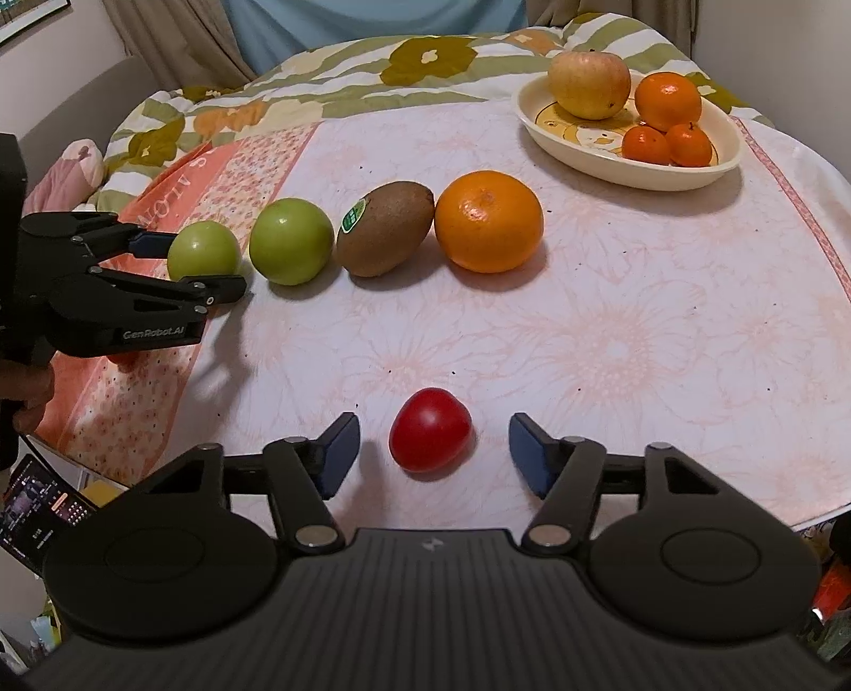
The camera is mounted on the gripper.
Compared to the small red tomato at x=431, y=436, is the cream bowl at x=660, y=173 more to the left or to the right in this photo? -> right
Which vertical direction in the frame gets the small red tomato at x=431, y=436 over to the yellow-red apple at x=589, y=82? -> up
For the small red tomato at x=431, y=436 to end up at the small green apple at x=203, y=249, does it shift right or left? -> left
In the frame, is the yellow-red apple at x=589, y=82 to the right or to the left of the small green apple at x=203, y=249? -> right
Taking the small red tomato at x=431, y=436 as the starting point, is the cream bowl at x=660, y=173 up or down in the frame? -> up
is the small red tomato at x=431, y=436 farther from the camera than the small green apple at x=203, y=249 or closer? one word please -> closer
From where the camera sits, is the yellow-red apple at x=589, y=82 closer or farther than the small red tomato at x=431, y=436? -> farther
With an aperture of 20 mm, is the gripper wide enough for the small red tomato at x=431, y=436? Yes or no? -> no
